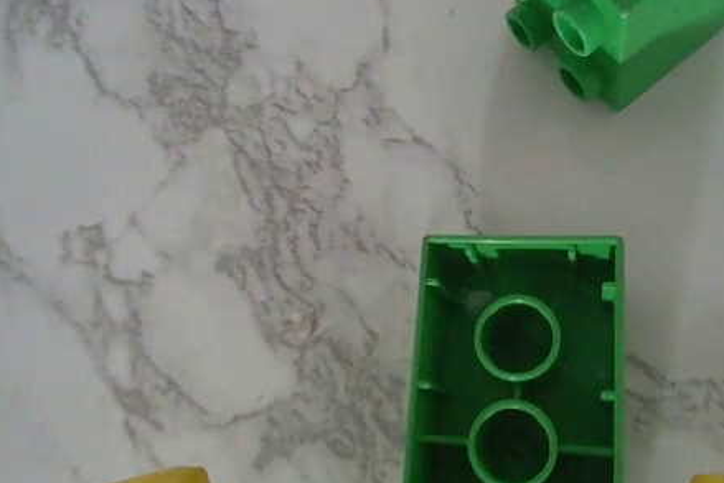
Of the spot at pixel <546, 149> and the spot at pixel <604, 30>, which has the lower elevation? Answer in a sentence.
Of the spot at pixel <546, 149> and the spot at pixel <604, 30>, the spot at pixel <546, 149> is lower.

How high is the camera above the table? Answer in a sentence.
The lens's height over the table is 120 mm.

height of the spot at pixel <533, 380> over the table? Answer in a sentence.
The spot at pixel <533, 380> is 20 mm above the table.

